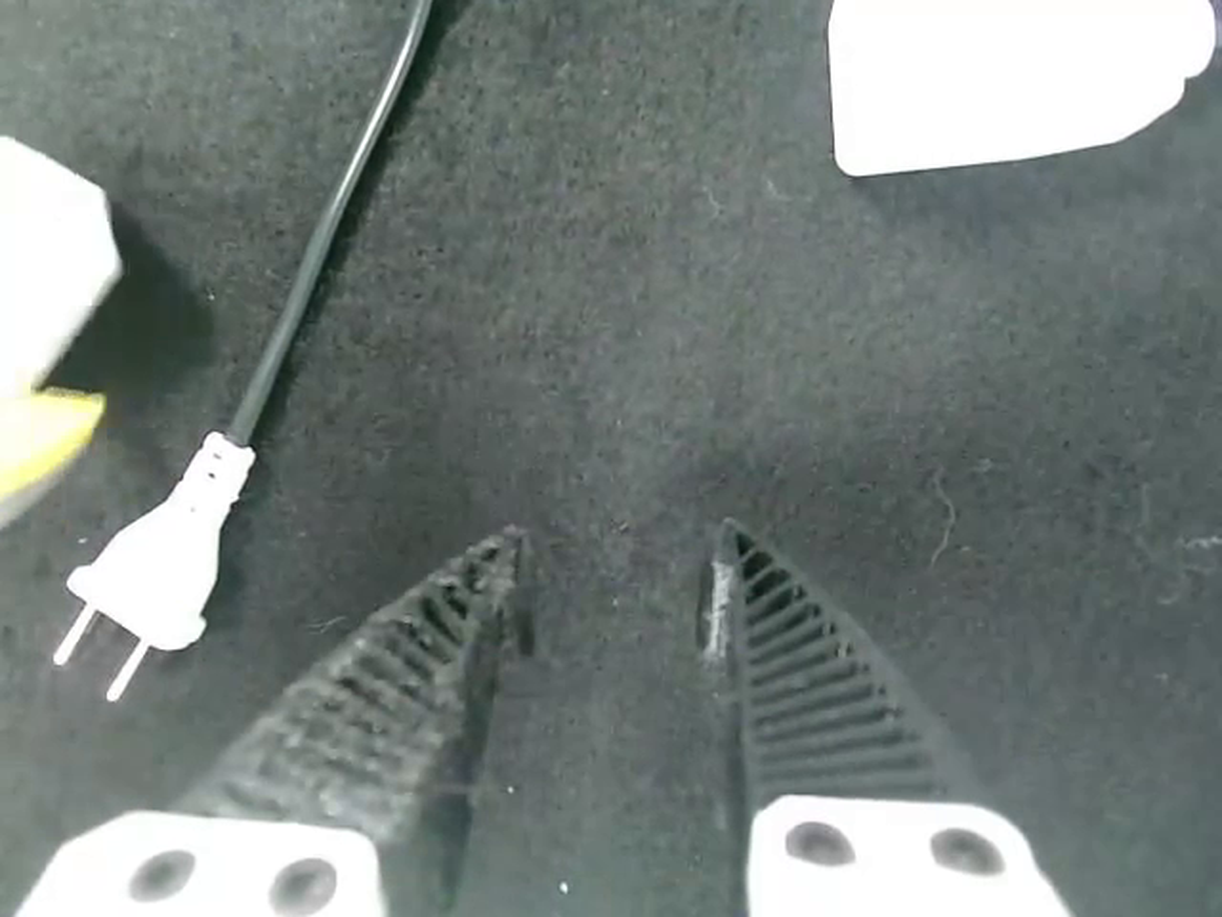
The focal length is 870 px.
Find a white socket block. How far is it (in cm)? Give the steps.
Location: (993, 79)
Edge pixels: (831, 87), (1182, 87)
Size in pixels = 1182 − 831 = 351 px
Actual size ≈ 5.7 cm
Distance from the camera = focal length × actual size ÷ size in pixels = 870 × 5.7 ÷ 351 = 14.1 cm
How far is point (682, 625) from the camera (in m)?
0.158
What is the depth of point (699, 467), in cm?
15.6
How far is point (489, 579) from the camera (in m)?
0.124
